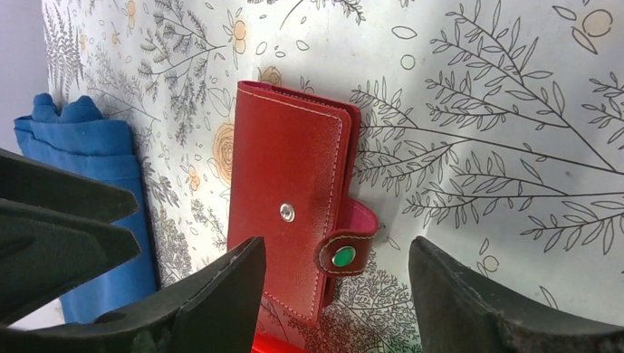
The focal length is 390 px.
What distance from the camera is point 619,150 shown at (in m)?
0.107

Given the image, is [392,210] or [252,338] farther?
[392,210]

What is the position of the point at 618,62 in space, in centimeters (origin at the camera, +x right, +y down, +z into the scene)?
(8.6, -3.2, 10.5)

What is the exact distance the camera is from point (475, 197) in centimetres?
13.9

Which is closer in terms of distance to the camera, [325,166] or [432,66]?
[432,66]

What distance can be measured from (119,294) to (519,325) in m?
0.347

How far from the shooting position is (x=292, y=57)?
0.196 metres

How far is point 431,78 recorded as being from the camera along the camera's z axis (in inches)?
5.73

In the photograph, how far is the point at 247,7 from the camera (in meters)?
0.214

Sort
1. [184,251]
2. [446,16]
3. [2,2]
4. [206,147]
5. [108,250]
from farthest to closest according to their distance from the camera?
[2,2] > [184,251] > [206,147] > [108,250] > [446,16]

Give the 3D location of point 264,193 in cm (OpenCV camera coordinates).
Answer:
(-2.3, 0.8, 19.6)

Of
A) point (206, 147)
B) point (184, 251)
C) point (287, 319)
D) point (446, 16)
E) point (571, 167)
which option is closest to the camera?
point (571, 167)

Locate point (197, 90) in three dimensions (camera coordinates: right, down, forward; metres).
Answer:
(-0.073, -0.055, 0.261)

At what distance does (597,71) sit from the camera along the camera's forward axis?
109 millimetres

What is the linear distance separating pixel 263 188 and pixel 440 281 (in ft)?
0.380

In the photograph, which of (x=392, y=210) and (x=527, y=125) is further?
(x=392, y=210)

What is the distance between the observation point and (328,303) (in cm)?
19.6

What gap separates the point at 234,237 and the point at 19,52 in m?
0.439

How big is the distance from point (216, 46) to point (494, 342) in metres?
0.223

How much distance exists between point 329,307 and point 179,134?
16.5 centimetres

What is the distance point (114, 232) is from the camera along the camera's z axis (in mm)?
161

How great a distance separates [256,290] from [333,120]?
72mm

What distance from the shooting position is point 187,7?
255mm
